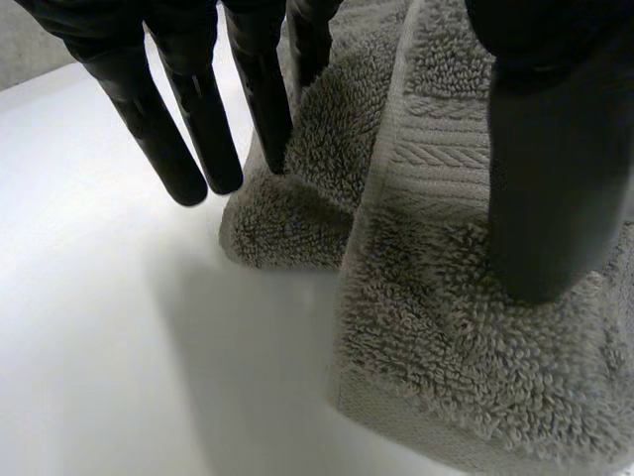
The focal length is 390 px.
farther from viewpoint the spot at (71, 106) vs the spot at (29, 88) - the spot at (29, 88)
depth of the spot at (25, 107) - 50.9 cm
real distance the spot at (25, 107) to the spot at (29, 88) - 8.2 cm
